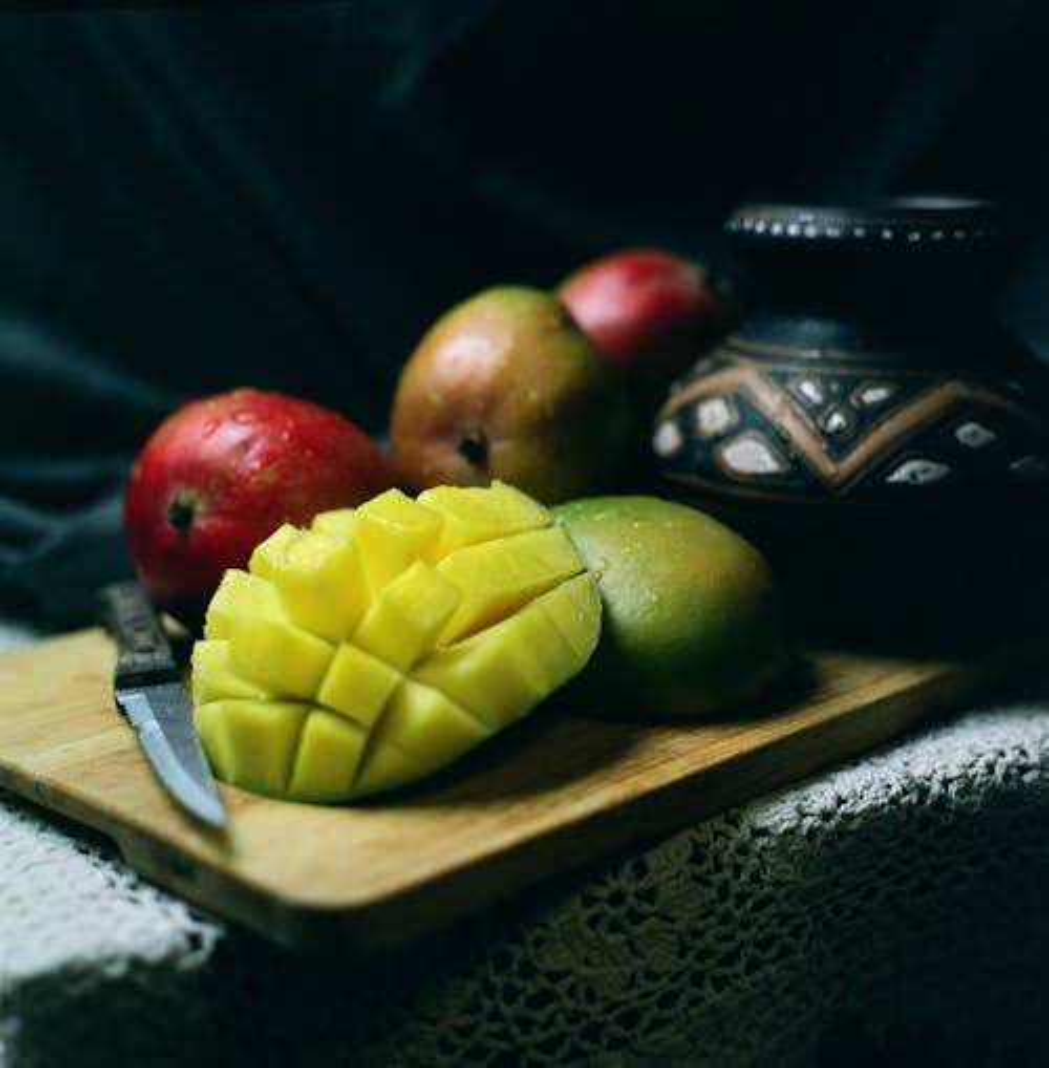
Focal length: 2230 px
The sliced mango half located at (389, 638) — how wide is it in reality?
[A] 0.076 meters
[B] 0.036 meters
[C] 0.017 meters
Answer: A
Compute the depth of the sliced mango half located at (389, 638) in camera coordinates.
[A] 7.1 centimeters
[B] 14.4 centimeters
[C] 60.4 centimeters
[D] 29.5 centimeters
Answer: C
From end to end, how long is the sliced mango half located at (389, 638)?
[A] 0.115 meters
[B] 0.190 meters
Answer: A
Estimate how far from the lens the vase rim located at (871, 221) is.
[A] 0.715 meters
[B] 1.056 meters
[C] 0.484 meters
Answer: A
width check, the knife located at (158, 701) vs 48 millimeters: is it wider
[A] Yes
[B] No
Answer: B
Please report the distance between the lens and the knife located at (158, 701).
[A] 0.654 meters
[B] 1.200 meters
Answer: A
